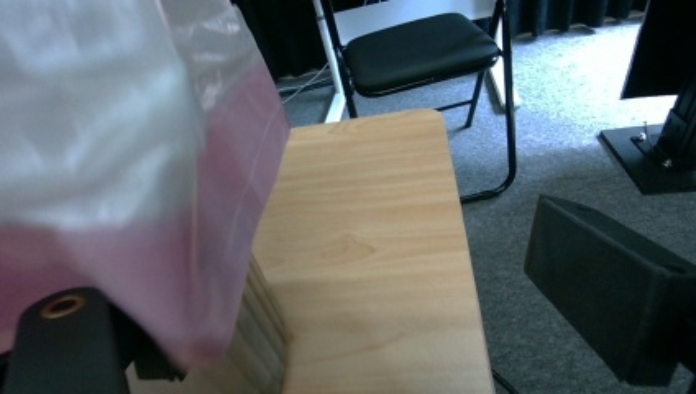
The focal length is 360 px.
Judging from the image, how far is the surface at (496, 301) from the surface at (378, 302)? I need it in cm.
73.2 centimetres

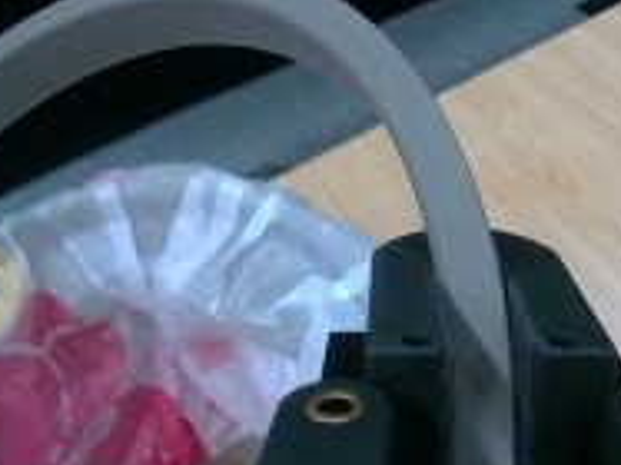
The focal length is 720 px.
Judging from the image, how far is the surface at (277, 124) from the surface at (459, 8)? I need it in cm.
46.9 centimetres

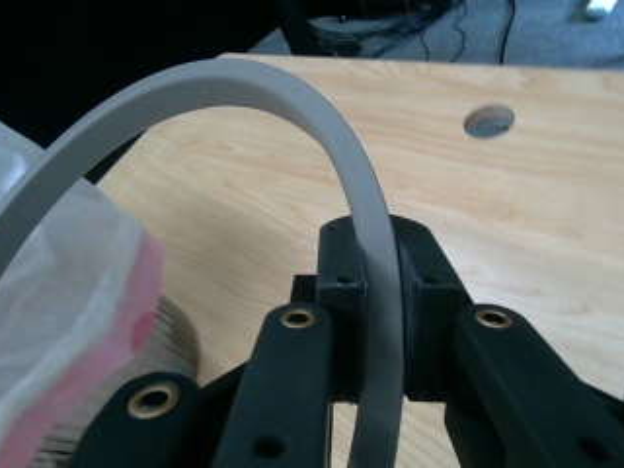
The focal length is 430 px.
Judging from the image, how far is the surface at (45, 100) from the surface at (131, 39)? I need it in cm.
33.2 centimetres

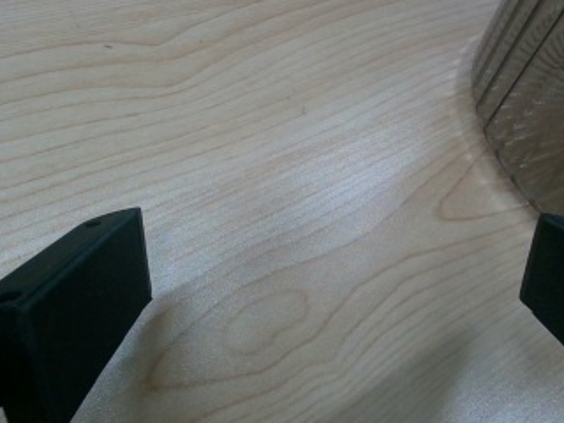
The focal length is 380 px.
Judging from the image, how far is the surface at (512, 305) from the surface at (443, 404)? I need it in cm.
3.7 centimetres

